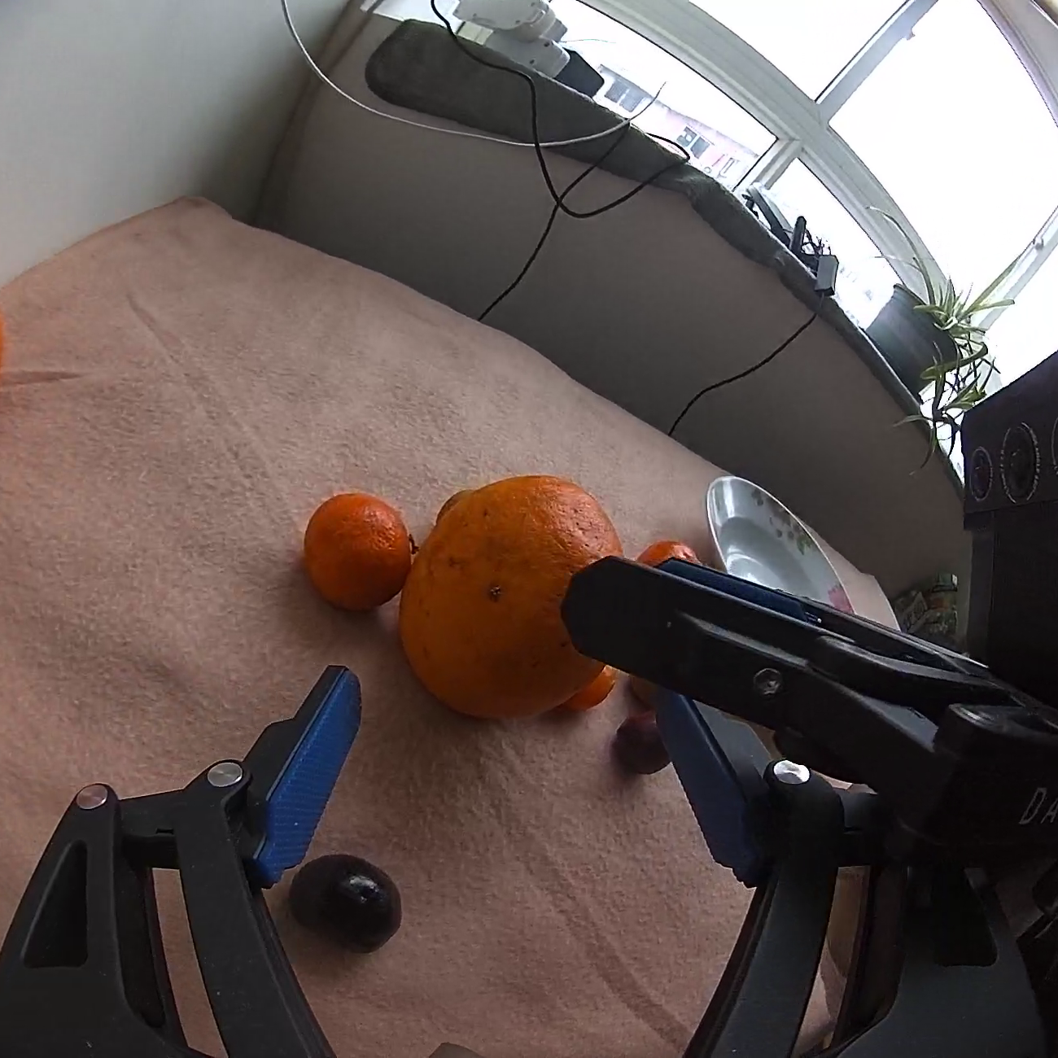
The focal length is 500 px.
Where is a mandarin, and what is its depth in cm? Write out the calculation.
Pixel: (354, 550)
Edge pixels: (341, 608), (373, 494)
Apparent size = sqrt((373 - 341)**2 + (608 - 494)**2) = 118 px
True size ~ 3.7 cm
Distance = focal length * true size / apparent size = 500 * 3.7 / 118 = 15.7 cm
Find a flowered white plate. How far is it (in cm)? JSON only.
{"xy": [763, 542], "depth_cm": 33.1}
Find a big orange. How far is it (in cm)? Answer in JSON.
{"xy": [511, 595], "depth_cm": 12.2}
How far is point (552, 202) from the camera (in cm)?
36.9
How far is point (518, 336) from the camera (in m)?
0.465
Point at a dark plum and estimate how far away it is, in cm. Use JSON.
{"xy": [346, 902], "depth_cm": 8.7}
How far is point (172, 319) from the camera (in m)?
0.185
